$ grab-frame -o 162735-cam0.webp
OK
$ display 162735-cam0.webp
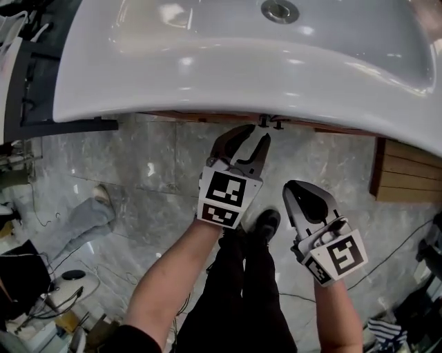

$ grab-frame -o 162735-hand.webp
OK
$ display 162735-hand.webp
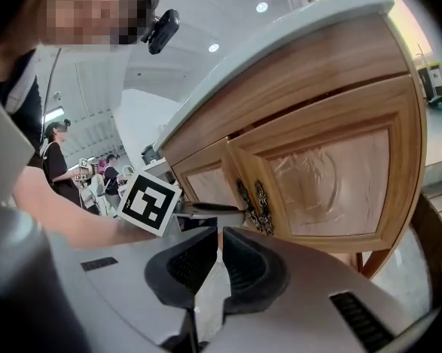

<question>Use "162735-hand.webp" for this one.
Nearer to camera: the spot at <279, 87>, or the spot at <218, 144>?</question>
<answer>the spot at <279, 87></answer>
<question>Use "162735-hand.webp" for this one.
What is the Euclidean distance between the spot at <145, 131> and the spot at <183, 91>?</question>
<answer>about 623 cm</answer>
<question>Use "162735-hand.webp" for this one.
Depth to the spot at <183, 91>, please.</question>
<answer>about 682 cm</answer>
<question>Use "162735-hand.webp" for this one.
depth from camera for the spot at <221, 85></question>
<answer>about 15 cm</answer>
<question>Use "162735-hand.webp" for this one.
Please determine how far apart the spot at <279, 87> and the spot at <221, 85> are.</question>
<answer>about 9 cm</answer>
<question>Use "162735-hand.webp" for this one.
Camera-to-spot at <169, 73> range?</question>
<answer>about 492 cm</answer>
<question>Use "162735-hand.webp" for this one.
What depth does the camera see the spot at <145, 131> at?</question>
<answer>about 293 cm</answer>
